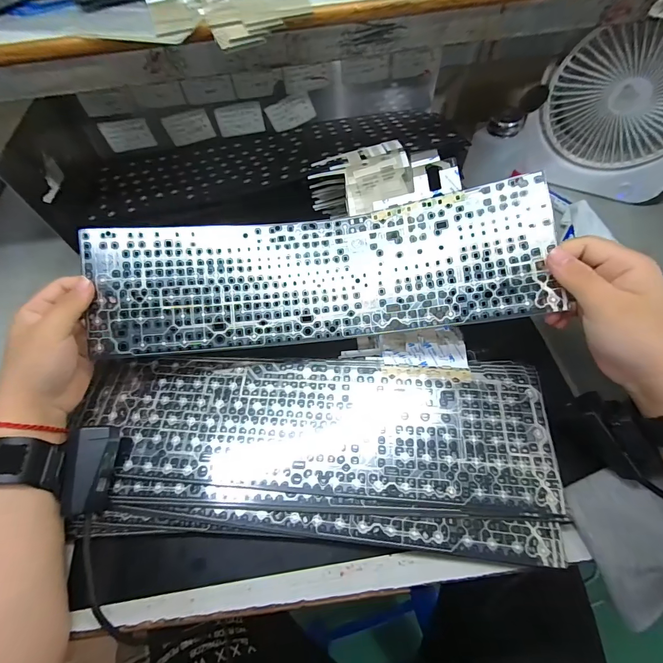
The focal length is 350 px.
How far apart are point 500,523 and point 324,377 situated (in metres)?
0.195

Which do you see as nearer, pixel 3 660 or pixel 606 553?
pixel 3 660

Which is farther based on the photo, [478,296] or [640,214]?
[640,214]

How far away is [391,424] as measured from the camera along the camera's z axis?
32.6cm

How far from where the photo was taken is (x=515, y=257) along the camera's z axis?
29.9 cm

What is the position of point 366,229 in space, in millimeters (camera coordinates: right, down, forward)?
(34, -100, 344)

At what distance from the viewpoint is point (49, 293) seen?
32.5 centimetres

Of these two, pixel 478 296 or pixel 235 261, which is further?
pixel 235 261

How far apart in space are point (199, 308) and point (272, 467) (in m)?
0.165

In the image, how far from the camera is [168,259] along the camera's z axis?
0.340 meters

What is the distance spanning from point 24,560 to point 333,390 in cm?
27.1

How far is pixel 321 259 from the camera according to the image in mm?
347

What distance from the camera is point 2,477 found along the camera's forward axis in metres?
0.268

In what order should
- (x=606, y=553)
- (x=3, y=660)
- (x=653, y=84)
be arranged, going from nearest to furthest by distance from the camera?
(x=3, y=660) → (x=606, y=553) → (x=653, y=84)

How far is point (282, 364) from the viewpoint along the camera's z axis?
36.5 centimetres

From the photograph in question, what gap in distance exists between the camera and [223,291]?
344 mm

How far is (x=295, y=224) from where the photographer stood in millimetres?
355

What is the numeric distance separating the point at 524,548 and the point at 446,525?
61 mm

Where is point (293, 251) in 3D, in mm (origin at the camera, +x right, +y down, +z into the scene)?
(-38, -80, 351)

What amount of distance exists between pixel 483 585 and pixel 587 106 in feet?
2.257

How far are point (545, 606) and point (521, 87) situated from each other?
80.2 centimetres

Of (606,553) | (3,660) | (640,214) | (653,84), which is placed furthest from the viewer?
(640,214)

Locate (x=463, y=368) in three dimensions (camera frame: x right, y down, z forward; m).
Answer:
(0.131, 0.037, 0.346)
